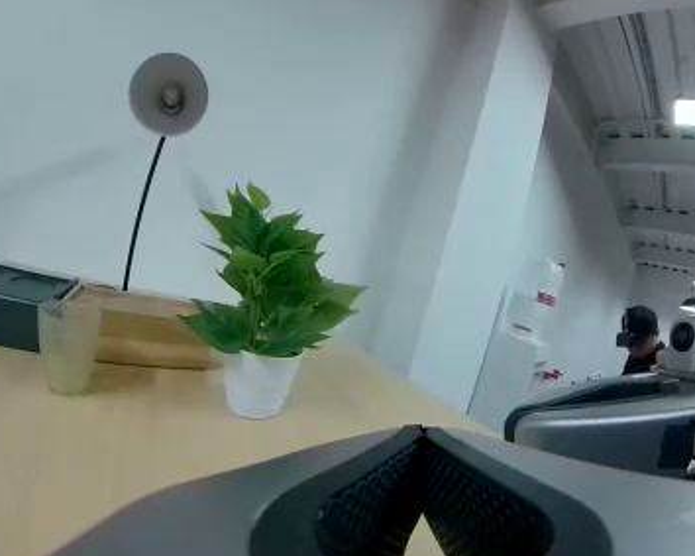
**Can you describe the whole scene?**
A gripper reaches in from the bottom of the view beside a light wooden table, which holds a green plant in a white pot, a clear cup, a lamp and some box-like items against a pale wall. On the right, the room opens up to a white beamed ceiling with a bright light, and a person wearing a dark headset is in the background near some grey equipment.

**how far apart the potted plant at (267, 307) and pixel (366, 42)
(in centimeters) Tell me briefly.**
The estimated distance from pixel (366, 42) to the potted plant at (267, 307) is 112.6 cm.

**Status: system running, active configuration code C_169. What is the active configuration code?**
It is C_169.

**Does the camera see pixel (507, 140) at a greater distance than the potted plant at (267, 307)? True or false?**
True.

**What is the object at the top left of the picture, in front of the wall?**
It is a lamp with a round, light-coloured shade on a thin dark stem.

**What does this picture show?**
It shows a light wooden table with a leafy green plant in a white pot, a cup, a lamp and some boxes, seen from just behind a gripper.

